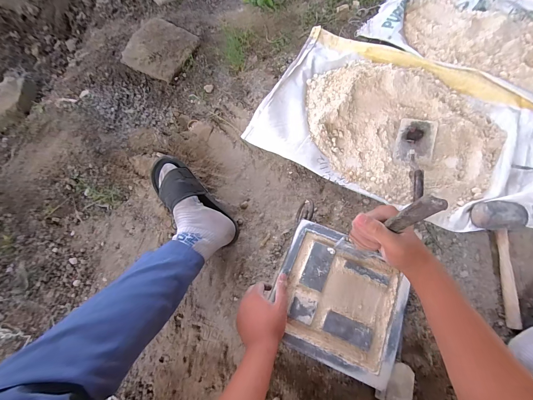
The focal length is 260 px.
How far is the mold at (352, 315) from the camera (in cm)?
52.0
